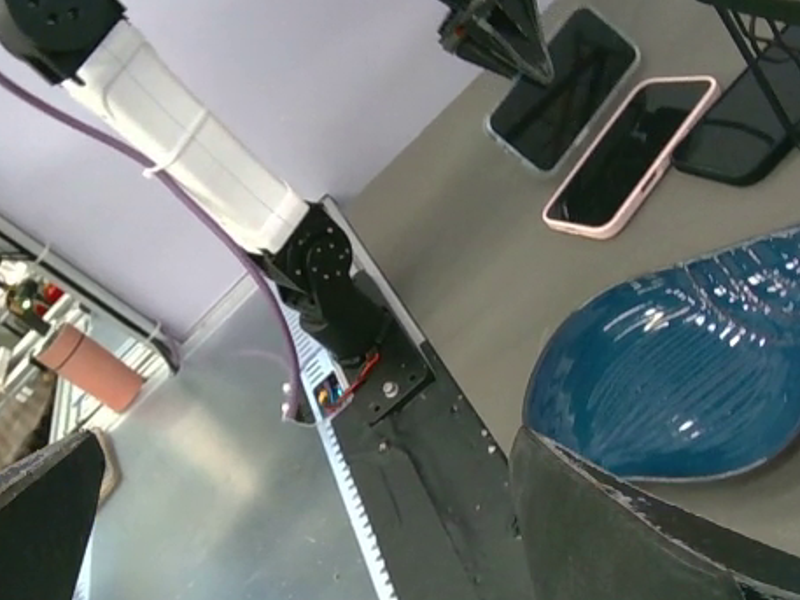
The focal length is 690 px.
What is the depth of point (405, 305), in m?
0.651
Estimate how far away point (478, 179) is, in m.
0.680
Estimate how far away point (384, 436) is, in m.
0.565
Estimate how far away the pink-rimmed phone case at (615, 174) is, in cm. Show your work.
Physical span ~ 15.8 cm
Edge pixels: (571, 233), (691, 76)
Span in the image = sqrt((691 - 571)**2 + (233 - 76)**2) = 198 px
Distance from the camera = focal length * physical span / span in the image = 690 * 15.8 / 198 = 55.1 cm
